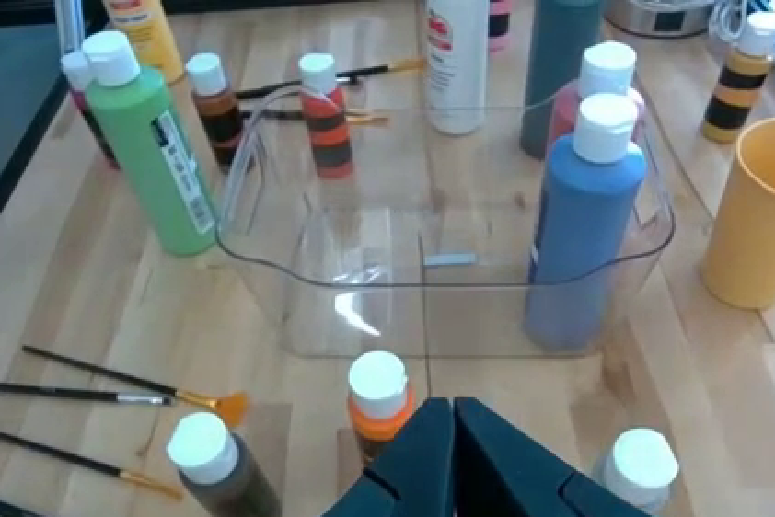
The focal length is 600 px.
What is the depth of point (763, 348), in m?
0.391
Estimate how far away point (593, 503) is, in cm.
6.7
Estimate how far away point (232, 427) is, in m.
0.378
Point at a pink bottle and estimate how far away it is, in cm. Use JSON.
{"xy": [612, 57], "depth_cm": 30.4}
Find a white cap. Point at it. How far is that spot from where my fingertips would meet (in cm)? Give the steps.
Where the fingertips would meet: at (464, 427), depth ≈ 10.9 cm
White cap: at (201, 448), depth ≈ 26.2 cm
Forward = object depth − fingertip depth = 26.2 − 10.9 = 15.3 cm
Right of the fingertips ≈ -10.1 cm
Down from the fingertips ≈ 3.5 cm
Distance = √(forward² + right² + down²) = √(15.3² + (-10.1)² + 3.5²) = 18.7 cm
